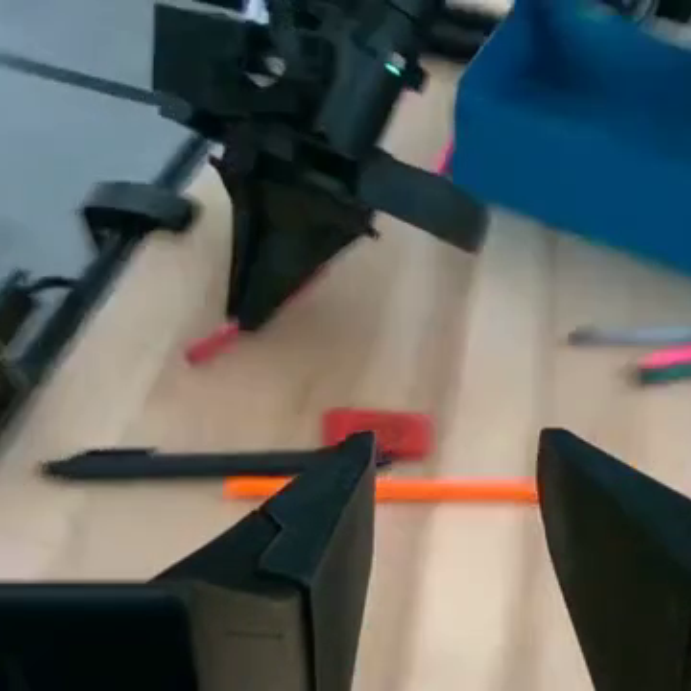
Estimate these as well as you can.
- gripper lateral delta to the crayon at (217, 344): left 0.099 metres
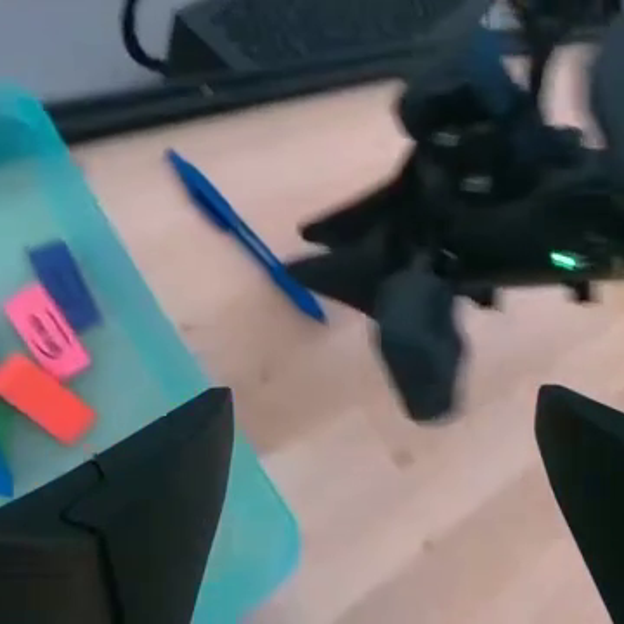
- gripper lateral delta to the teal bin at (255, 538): left 0.053 metres
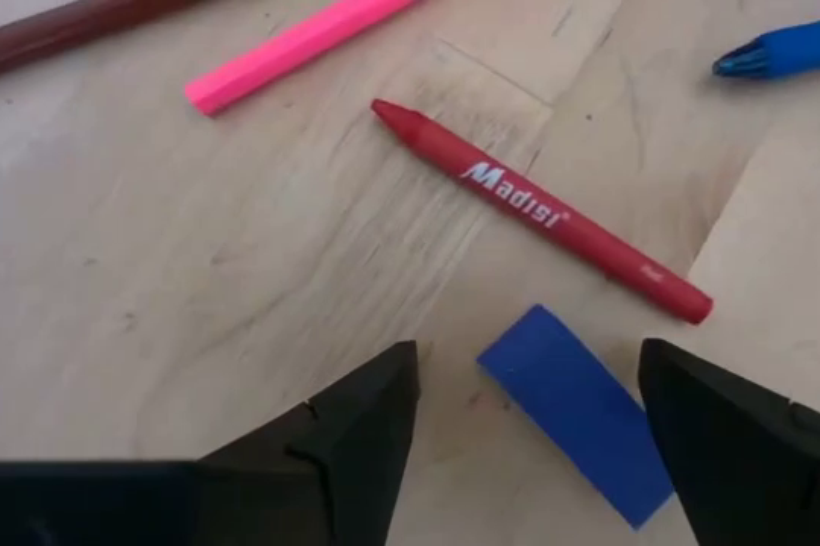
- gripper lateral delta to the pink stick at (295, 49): left 0.051 metres
